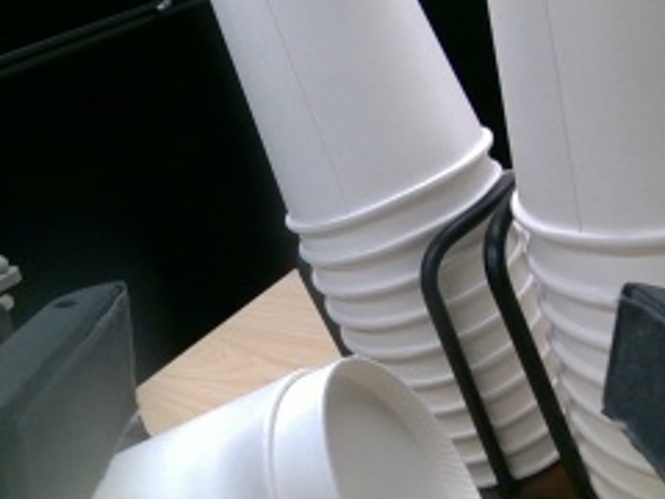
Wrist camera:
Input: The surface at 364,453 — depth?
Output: About 11.1 cm
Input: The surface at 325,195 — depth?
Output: About 21.3 cm
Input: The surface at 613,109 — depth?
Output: About 13.5 cm
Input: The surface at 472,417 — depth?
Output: About 22.8 cm
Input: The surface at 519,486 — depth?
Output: About 24.2 cm
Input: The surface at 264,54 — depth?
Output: About 20.6 cm
